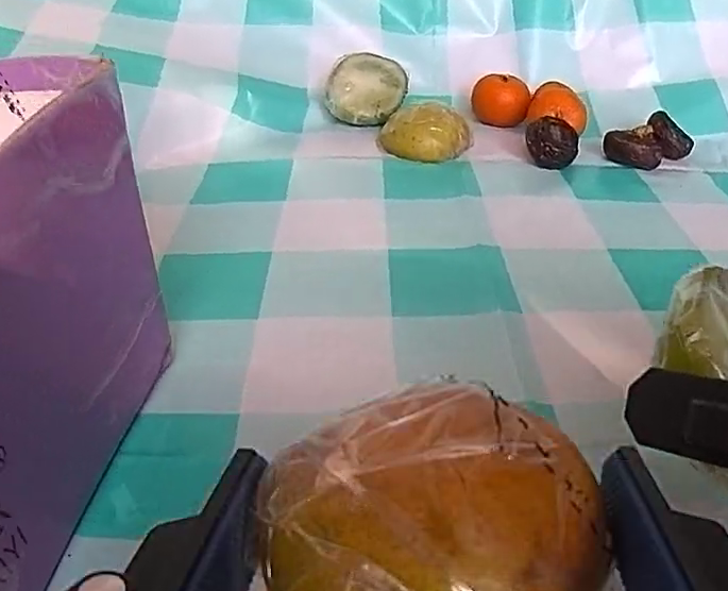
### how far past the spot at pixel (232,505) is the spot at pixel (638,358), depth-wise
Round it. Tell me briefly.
Roughly 15 cm farther from the camera.

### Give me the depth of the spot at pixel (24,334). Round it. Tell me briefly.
Around 16 cm.

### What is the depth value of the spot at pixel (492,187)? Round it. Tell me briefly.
I'd estimate 39 cm.

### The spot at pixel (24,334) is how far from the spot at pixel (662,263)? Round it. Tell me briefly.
Estimated: 29 cm.

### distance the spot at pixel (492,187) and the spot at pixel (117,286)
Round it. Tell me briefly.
The distance is about 25 cm.

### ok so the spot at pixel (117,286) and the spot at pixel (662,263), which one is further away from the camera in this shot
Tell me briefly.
The spot at pixel (662,263) is the more distant one.

